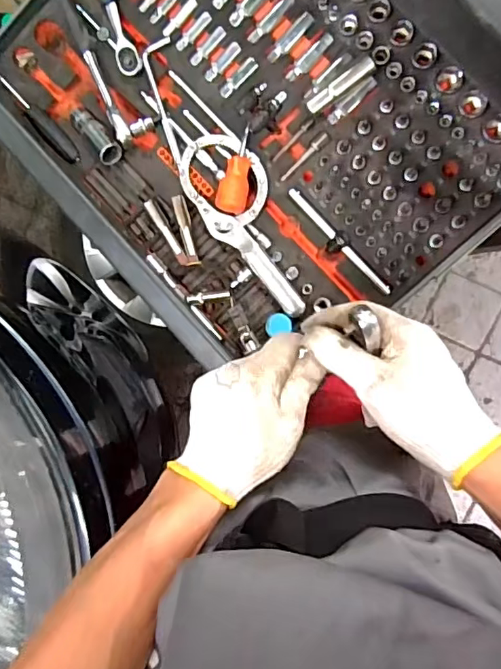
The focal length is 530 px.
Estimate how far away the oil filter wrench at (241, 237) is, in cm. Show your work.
Edges: (196, 139), (304, 312)
Physical size parallel to the image plane: about 23.0 cm
Size in the image = sqrt((304 - 196)^2 + (312 - 139)^2) = 204 px
Depth = focal length * physical size / size in the image = 530 * 23.0 / 204 = 59.8 cm
